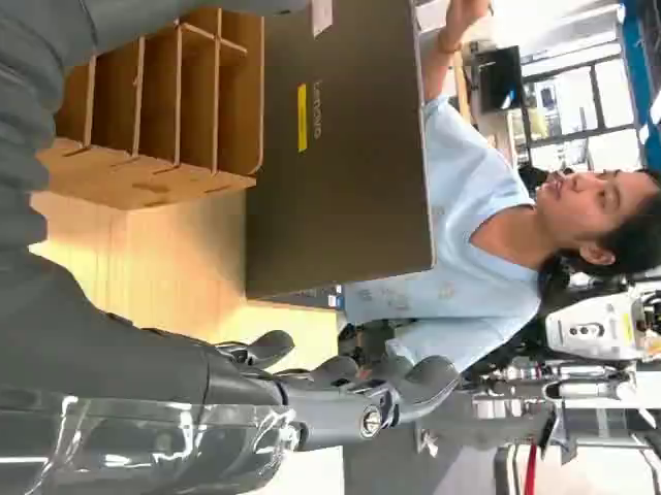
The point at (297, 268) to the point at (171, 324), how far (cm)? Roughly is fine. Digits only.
13
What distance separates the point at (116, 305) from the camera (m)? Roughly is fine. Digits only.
0.36
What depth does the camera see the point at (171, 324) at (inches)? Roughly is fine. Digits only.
16
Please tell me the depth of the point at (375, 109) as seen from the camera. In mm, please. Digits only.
390
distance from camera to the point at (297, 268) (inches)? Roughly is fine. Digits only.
18
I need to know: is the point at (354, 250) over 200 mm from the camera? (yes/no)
Yes
